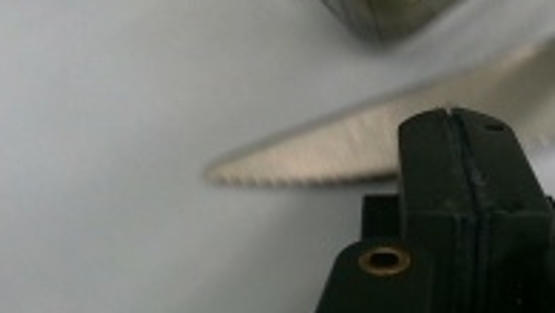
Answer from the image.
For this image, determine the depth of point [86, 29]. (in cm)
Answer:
15.4 centimetres.
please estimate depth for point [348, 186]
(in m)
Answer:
0.124 metres.
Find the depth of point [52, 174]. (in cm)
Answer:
14.7 centimetres.
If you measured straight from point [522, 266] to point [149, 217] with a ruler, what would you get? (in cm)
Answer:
8.5 centimetres.
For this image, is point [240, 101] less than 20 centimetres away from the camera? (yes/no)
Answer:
Yes.
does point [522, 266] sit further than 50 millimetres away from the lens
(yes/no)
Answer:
Yes.
